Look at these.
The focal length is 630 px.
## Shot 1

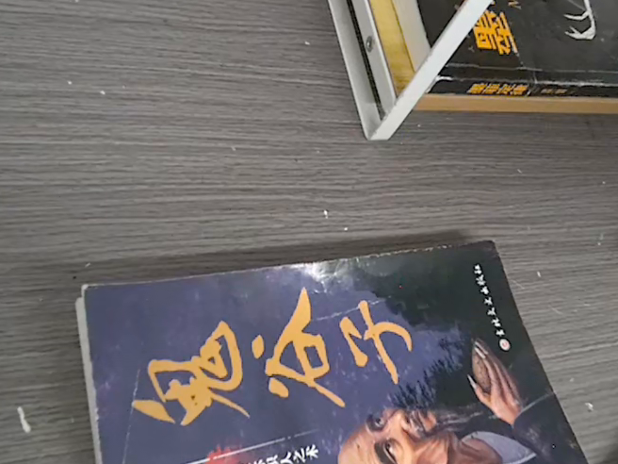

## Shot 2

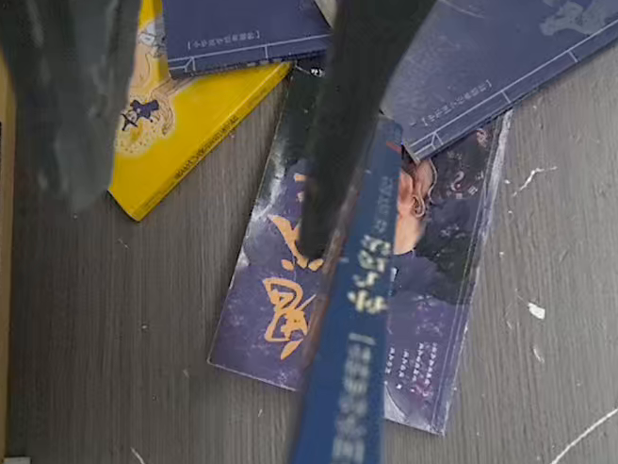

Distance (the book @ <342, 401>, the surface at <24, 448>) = 0.44 meters
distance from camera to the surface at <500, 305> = 0.39 meters
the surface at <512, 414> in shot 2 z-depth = 0.38 meters
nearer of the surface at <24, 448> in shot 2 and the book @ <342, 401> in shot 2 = The book @ <342, 401> in shot 2
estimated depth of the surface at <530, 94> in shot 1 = 0.35 meters
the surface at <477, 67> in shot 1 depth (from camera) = 0.33 meters
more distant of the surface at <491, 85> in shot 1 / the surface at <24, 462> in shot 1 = The surface at <491, 85> in shot 1
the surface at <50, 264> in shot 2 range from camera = 0.46 meters
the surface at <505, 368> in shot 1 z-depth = 0.30 meters
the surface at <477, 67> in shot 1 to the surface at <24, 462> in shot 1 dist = 0.27 meters
